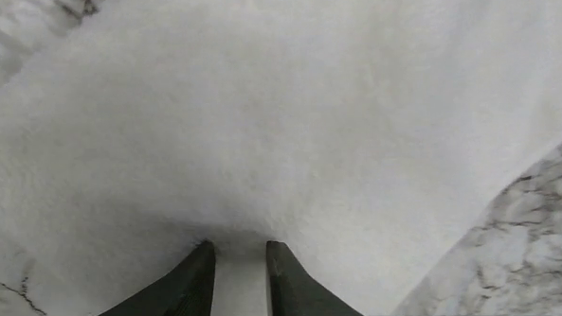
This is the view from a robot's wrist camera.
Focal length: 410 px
The gripper needs to line up with the white towel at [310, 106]; what side-to-side move does that take? (Unit: inches) Leave out the unit. Count right as positive. 1.0
Would the gripper still be short of the white towel after advancing 0.7 inches in the direction it points? (yes/no) Yes
